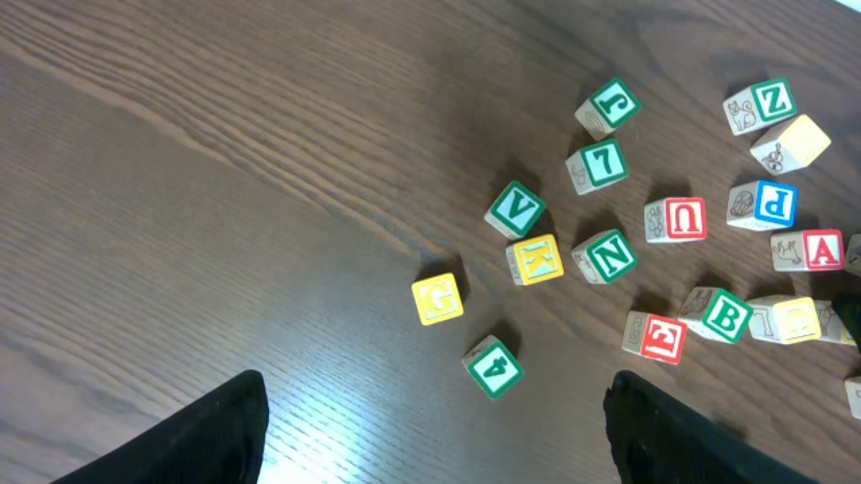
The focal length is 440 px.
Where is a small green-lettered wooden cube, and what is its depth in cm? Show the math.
Location: (494, 369)
Edge pixels: (477, 380), (509, 353)
Apparent size = √((509 - 477)² + (380 - 353)²) = 42 px
Physical size ≈ 2.9 cm
Depth = focal length · physical size / apparent size = 440 · 2.9 / 42 = 30.4 cm
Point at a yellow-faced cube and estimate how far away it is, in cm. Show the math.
Location: (435, 293)
Edge pixels: (432, 279), (443, 320)
Apparent size = √((443 - 432)² + (320 - 279)²) = 42 px
Physical size ≈ 3.0 cm
Depth = focal length · physical size / apparent size = 440 · 3.0 / 42 = 31.4 cm
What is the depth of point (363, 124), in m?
0.342
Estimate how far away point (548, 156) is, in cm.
34.5
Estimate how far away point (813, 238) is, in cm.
31.6
